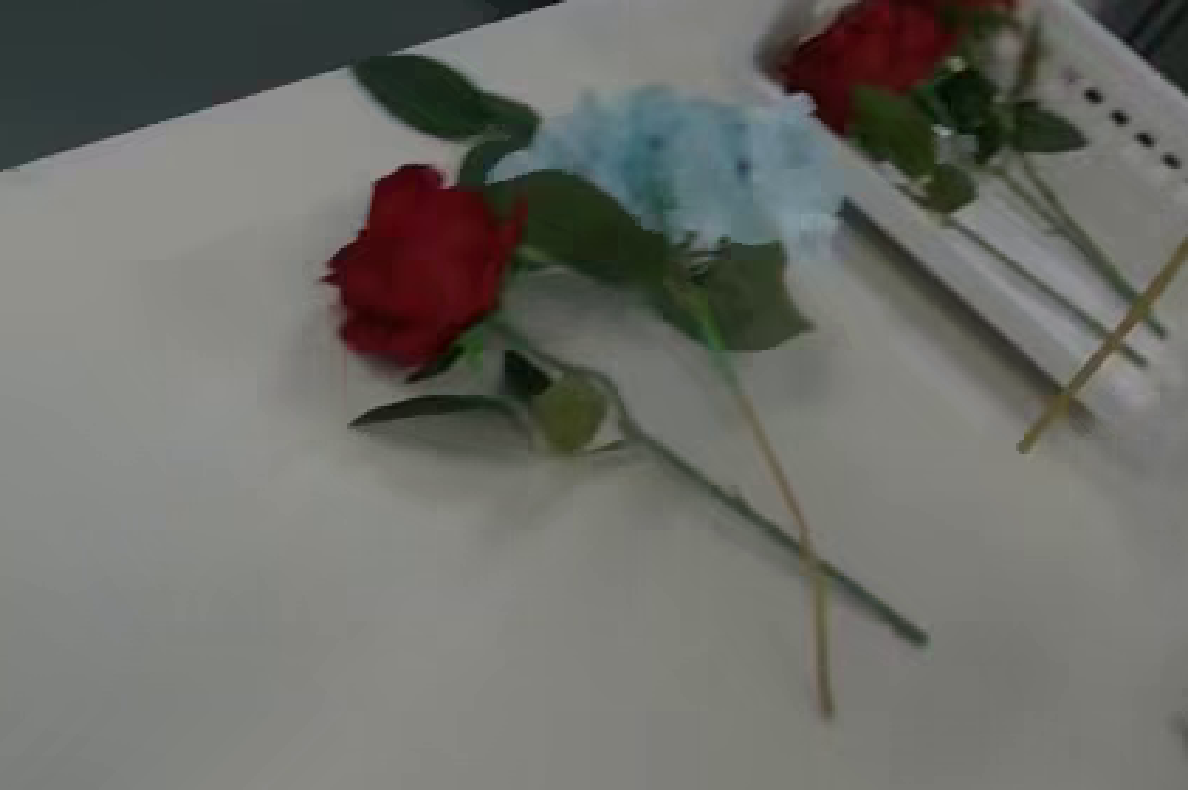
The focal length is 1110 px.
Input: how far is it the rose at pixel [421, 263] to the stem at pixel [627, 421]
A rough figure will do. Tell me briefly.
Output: My estimate is 12 cm.
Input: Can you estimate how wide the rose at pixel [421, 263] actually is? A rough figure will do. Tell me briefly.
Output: I'd put it at 6 cm.
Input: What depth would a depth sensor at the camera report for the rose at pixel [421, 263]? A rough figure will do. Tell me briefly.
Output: Approximately 43 cm.
